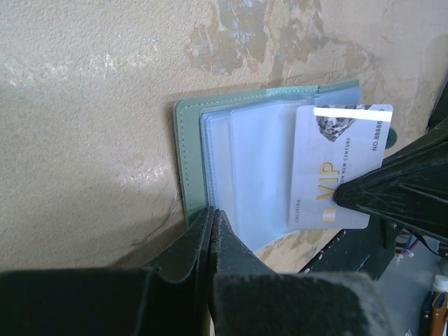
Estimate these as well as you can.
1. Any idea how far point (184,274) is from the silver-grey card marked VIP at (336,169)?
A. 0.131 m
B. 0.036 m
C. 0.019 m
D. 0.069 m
A. 0.131 m
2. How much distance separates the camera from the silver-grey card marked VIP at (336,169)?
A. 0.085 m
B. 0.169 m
B. 0.169 m
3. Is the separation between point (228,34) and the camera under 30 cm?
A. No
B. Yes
B. Yes
